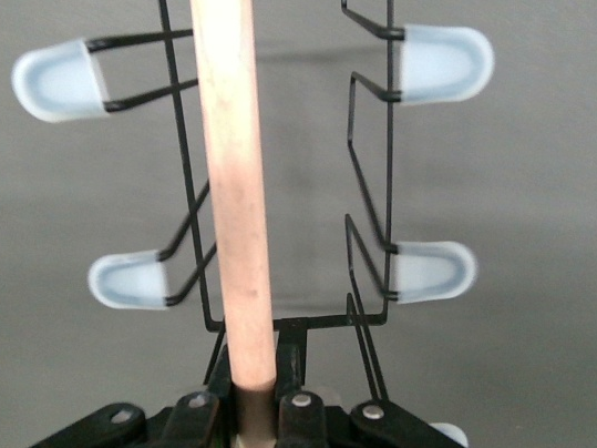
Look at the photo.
- pixel (450,282) camera range (cm): 16
- the pegs located at (433,64) depth from viewpoint (cm): 13
